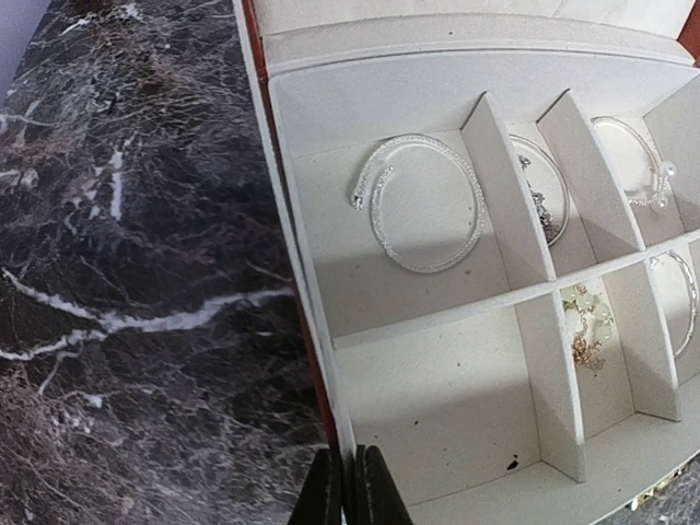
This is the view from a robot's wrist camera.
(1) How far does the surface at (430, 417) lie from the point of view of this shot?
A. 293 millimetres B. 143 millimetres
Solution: B. 143 millimetres
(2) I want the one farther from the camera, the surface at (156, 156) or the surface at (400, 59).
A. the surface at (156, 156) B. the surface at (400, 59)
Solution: A. the surface at (156, 156)
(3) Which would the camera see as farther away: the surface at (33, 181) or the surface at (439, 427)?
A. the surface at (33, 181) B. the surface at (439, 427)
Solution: A. the surface at (33, 181)
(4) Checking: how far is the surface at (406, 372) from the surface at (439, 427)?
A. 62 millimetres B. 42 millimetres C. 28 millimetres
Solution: C. 28 millimetres
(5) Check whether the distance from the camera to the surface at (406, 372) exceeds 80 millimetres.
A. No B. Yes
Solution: B. Yes
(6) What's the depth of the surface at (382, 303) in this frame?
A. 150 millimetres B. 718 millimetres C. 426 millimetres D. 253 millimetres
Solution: A. 150 millimetres
